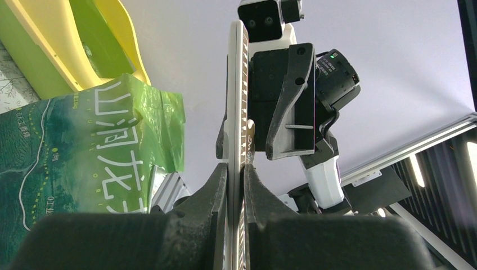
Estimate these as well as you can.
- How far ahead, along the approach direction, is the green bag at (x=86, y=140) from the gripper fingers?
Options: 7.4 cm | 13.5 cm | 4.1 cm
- 7.4 cm
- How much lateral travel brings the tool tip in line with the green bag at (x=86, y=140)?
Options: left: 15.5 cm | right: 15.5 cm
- left: 15.5 cm
